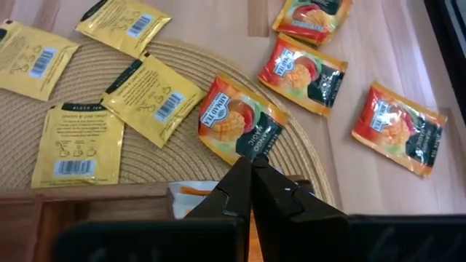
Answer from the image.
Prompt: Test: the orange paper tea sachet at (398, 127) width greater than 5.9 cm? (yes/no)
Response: yes

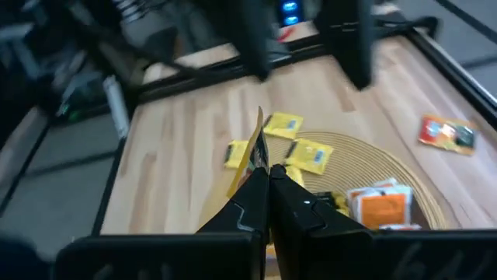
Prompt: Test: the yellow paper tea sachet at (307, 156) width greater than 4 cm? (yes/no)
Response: yes

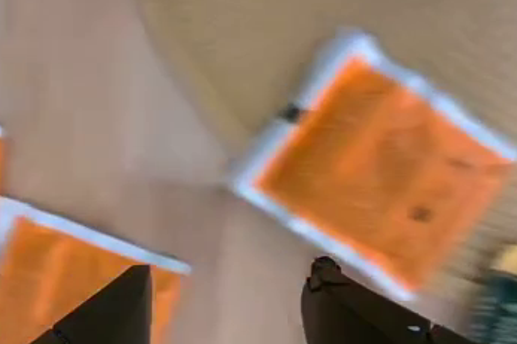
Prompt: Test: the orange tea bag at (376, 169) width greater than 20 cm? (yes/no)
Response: no

